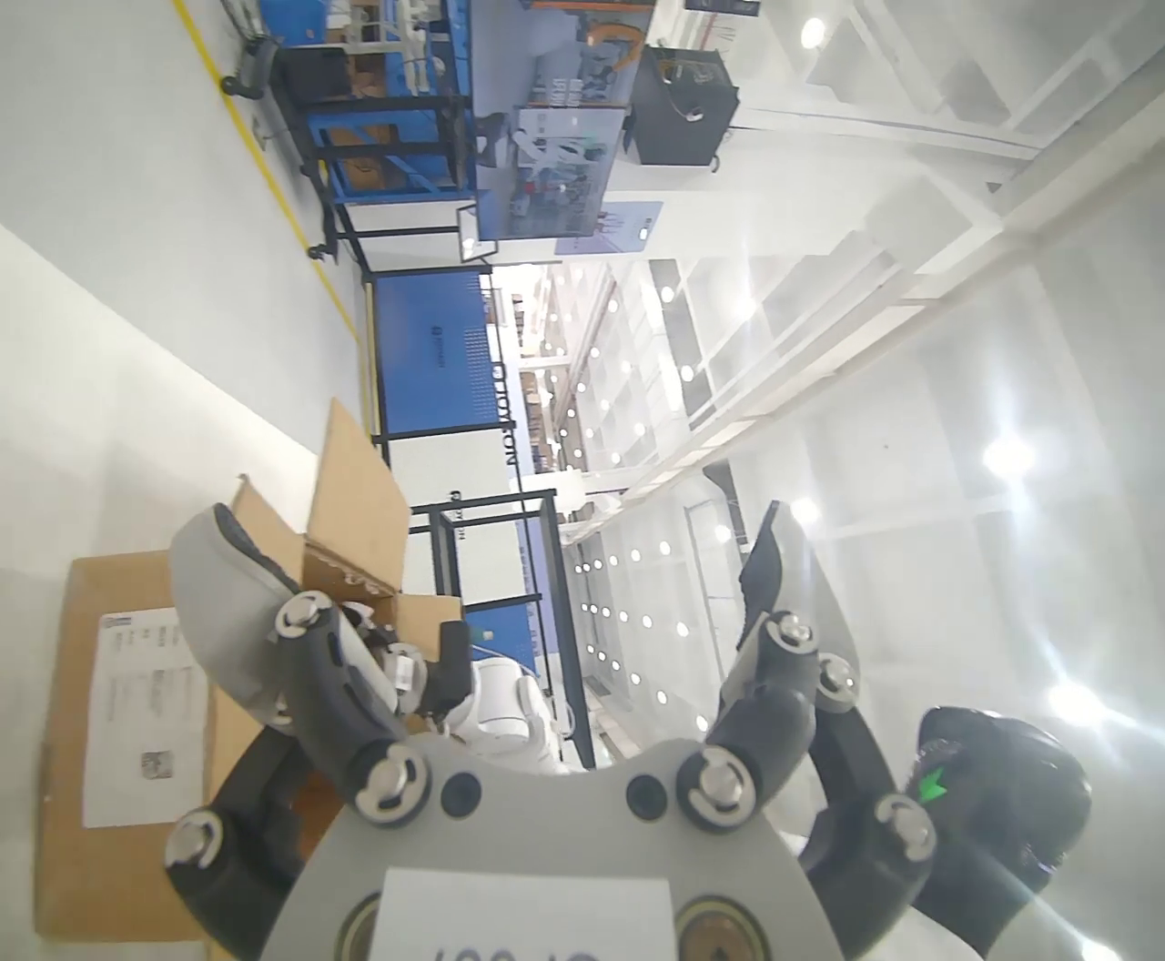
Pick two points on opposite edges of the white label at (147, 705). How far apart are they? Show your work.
True size ≈ 12.7 cm
Endpoints: (141, 824), (152, 609)
Size in pixels = sqrt((152 - 141)^2 + (824 - 609)^2) = 215 px
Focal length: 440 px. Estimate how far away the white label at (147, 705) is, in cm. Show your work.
Distance from the camera = focal length * true size / size in pixels = 440 * 12.7 / 215 = 26.0 cm
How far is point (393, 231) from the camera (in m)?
3.313
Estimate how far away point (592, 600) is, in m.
6.367
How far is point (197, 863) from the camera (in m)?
0.060
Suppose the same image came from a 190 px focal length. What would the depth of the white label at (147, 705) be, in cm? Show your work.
Distance from the camera = focal length * true size / size in pixels = 190 * 12.7 / 215 = 11.2 cm
